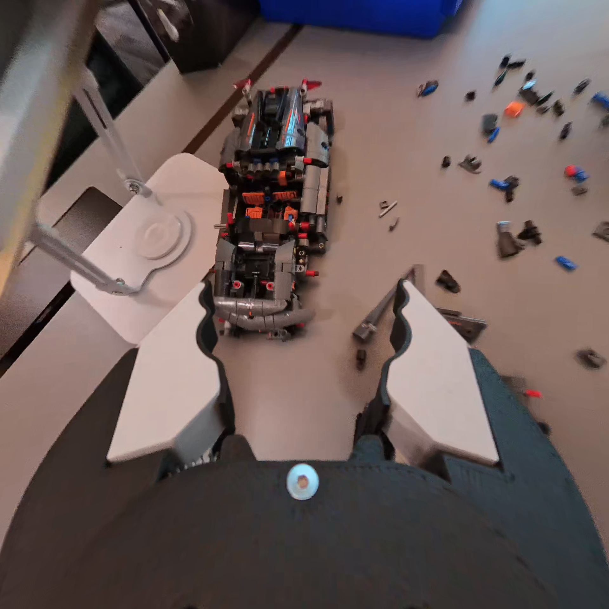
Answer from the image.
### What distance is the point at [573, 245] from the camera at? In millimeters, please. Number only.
229

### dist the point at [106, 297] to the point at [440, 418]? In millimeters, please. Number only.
364

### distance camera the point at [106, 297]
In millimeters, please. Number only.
305

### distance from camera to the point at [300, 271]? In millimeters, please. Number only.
242

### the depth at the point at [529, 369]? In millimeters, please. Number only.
209

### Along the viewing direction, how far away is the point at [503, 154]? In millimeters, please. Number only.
266

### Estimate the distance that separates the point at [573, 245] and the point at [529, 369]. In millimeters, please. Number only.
122

